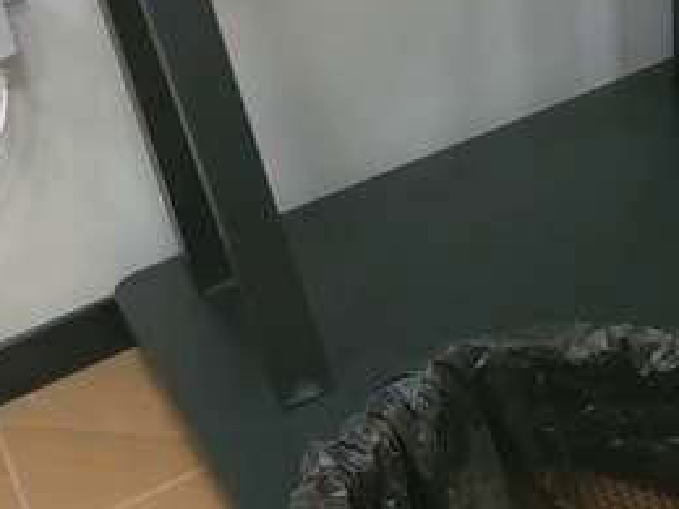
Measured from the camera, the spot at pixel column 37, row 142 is 923 millimetres away.
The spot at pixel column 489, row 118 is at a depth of 1134 millimetres.
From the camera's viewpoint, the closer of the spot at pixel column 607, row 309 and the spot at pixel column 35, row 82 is the spot at pixel column 607, row 309.
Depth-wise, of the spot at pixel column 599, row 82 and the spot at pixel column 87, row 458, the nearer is the spot at pixel column 87, row 458.
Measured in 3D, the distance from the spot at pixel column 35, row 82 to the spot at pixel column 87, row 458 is 332 millimetres.
